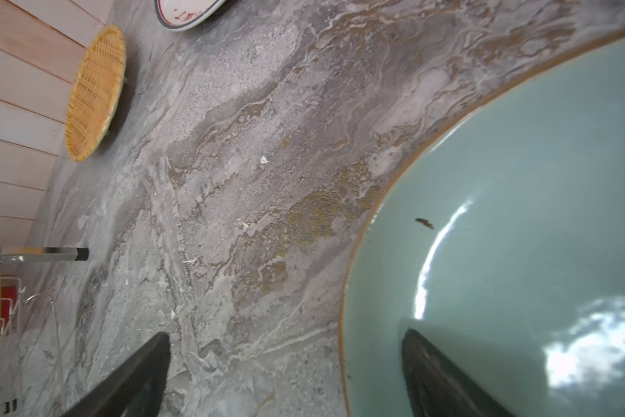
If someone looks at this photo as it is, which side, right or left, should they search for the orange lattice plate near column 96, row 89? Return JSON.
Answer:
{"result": "left"}
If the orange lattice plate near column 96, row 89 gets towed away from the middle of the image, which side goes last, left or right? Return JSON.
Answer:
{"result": "right"}
